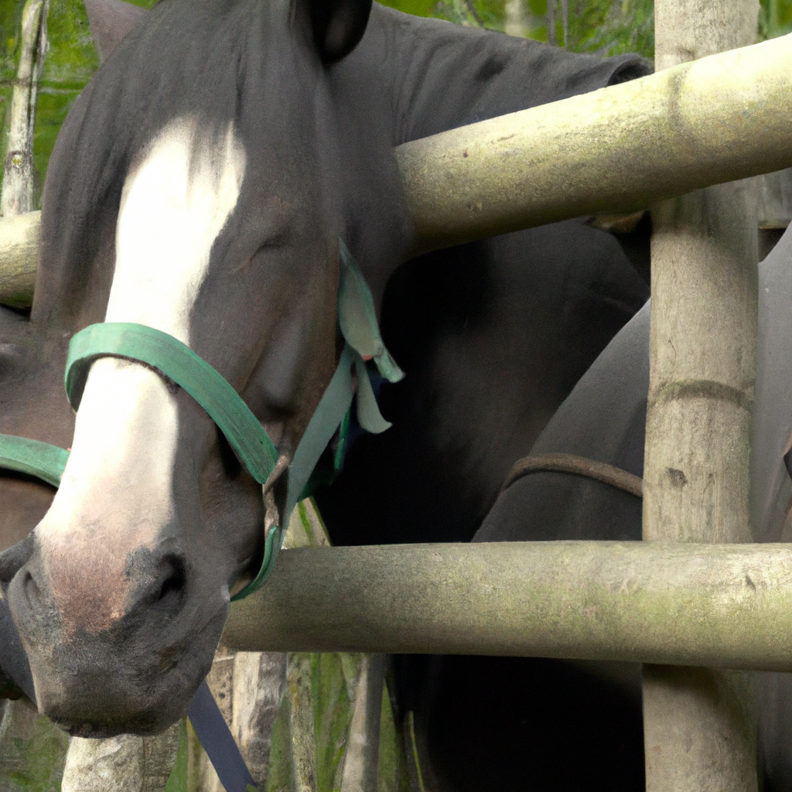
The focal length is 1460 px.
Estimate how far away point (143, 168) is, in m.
1.324
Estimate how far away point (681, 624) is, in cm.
128.8
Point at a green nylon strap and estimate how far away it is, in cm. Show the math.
Pixel: (182, 376)
Endpoints: (80, 330), (277, 452)
Apparent span = √((277 - 80)² + (452 - 330)²) = 232 px
Real span ≈ 20.0 cm
Depth = focal length × real span / apparent span = 1460 × 20.0 / 232 = 125.9 cm
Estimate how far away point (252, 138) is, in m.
1.358
